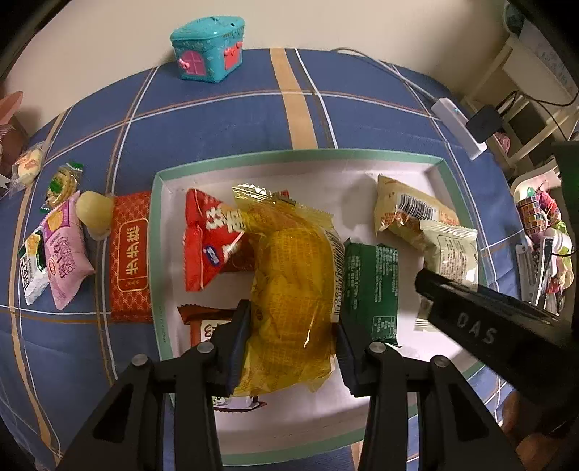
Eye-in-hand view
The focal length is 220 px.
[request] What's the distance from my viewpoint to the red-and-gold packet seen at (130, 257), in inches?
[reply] 5.8 in.
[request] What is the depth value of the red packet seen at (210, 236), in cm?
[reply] Close to 12.1 cm.
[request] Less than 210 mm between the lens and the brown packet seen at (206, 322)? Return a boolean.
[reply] true
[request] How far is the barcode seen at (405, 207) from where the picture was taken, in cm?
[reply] 15.4 cm from the camera.
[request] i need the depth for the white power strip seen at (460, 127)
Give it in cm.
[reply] It's 23.8 cm away.
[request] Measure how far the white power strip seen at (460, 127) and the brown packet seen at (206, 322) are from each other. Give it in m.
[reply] I'd say 0.424 m.
